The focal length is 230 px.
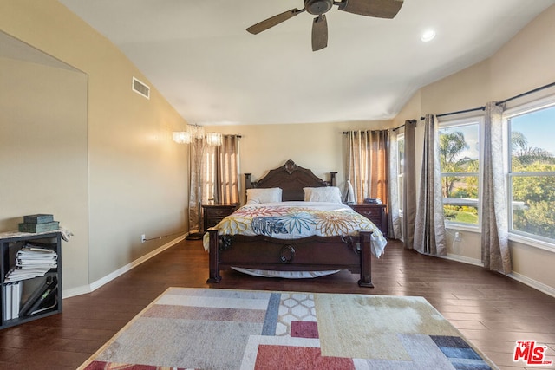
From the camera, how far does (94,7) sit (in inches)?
87.1

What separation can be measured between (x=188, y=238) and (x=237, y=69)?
3184mm

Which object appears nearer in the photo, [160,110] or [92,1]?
[92,1]

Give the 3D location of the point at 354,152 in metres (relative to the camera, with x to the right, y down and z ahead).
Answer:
(1.55, -0.66, 4.54)

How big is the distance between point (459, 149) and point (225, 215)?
3.96 m

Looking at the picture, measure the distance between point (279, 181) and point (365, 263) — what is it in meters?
2.53

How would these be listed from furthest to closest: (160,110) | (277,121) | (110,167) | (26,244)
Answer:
(277,121), (160,110), (110,167), (26,244)

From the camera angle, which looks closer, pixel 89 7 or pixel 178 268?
pixel 89 7

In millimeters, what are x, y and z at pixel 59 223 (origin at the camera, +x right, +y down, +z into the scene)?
(-2131, 381, 2203)

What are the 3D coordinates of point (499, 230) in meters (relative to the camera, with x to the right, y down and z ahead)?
(2.66, 0.54, 2.71)

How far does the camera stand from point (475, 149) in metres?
3.17

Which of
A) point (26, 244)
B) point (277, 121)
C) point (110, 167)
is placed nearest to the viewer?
point (26, 244)

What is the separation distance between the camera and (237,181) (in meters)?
4.77

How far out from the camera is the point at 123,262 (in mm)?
2891

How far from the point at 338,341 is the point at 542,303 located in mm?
2073

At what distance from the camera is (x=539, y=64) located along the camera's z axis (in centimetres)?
232

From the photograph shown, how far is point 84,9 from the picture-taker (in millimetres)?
2225

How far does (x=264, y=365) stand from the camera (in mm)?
1393

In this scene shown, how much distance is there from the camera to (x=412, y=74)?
324cm

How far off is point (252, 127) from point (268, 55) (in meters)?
1.99

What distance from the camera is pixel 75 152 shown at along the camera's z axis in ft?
7.63

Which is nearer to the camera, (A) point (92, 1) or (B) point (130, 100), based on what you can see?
(A) point (92, 1)

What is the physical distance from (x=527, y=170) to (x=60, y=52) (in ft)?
16.5
